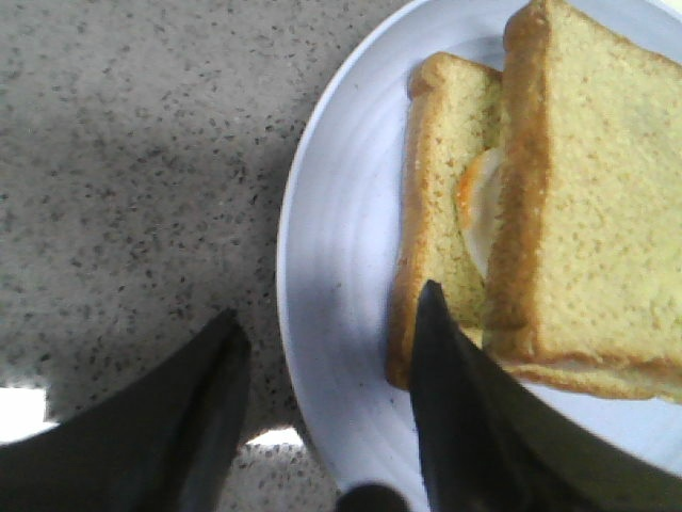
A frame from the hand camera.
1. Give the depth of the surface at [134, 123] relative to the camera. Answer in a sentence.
Its depth is about 7.0 in.
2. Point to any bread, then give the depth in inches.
[607, 203], 6.0 in
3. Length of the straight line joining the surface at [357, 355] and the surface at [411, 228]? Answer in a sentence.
I'd say 1.9 in.
